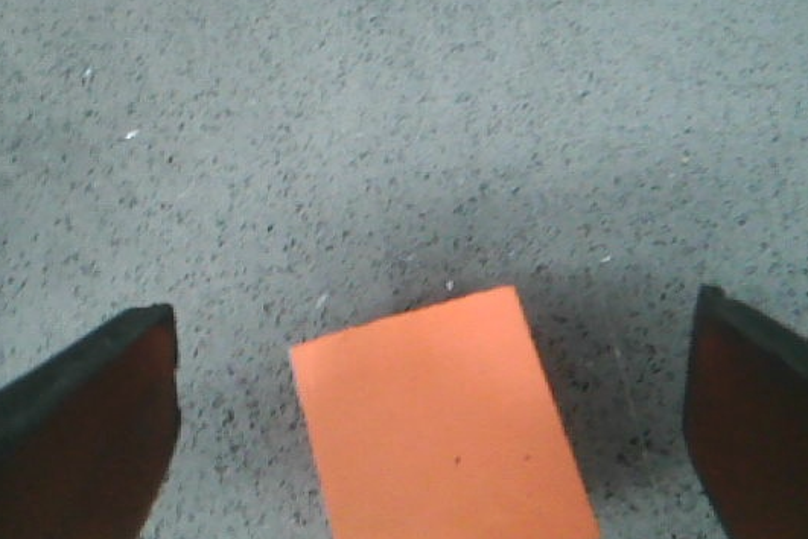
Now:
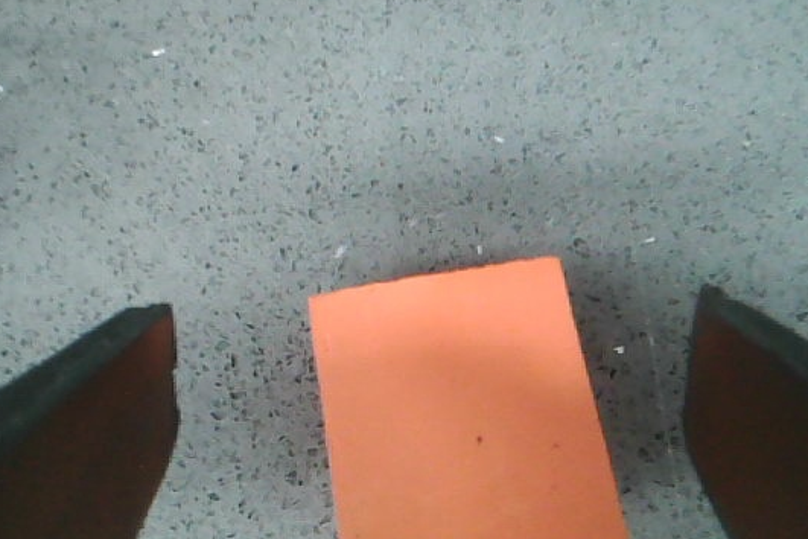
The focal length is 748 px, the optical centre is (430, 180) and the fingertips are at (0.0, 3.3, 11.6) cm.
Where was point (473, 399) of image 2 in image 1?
[448, 424]
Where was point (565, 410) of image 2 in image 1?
[533, 425]
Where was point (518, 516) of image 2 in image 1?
[498, 526]
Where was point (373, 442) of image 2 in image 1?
[361, 473]
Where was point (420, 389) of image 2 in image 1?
[399, 419]
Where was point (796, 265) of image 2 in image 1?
[743, 268]
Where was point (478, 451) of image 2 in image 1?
[457, 471]
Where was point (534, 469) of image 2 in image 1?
[510, 482]
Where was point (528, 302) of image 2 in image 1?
[490, 329]
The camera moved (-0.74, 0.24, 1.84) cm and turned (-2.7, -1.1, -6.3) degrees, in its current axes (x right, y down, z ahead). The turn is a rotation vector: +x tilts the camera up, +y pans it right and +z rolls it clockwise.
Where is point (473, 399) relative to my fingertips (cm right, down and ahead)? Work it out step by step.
Match in image 1: (448, 424)
Lens distortion: small
Without the rotation = (448, 424) rotated by (2.7, 1.1, 6.3) degrees = (437, 387)
Disparity in x = 437 − 473 = -36 px
Pixels from centre = 437 − 430 = 7 px
Depth = (focal length × move right − pixels from centre × move ahead) / disparity = (748 × (-0.74) − 7 × 1.84) / (-36) = (-553.52 − 12.88) / (-36) = -566.4 / (-36) = 15.7 cm
Right of the camera = (x − centre x) × depth / focal length = (473 − 430) × 15.7 / 748 = 0.9 cm
Down from the camera = (y − centre y) × depth / focal length = (399 − 180) × 15.7 / 748 = 4.6 cm
Offset = (right, down, depth) − fingertips = (0.9, 4.6, 15.7) − (0.0, 3.3, 11.6) = (0.9, 1.3, 4.1) cm
Between the fingers? no
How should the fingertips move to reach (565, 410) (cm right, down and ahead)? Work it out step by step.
Match in image 1: (533, 425)
Lens distortion: small
Without the rotation = (533, 425) rotated by (2.7, 1.1, 6.3) degrees = (521, 398)
Disparity in x = 521 − 565 = -44 px
Pixels from centre = 521 − 430 = 91 px
Depth = (focal length × move right − pixels from centre × move ahead) / disparity = (748 × (-0.74) − 91 × 1.84) / (-44) = (-553.52 − 167.44) / (-44) = -720.96 / (-44) = 16.4 cm
Right of the camera = (x − centre x) × depth / focal length = (565 − 430) × 16.4 / 748 = 3.0 cm
Down from the camera = (y − centre y) × depth / focal length = (410 − 180) × 16.4 / 748 = 5.0 cm
Offset = (right, down, depth) − fingertips = (3.0, 5.0, 16.4) − (0.0, 3.3, 11.6) = (3.0, 1.7, 4.8) cm
Between the fingers? no
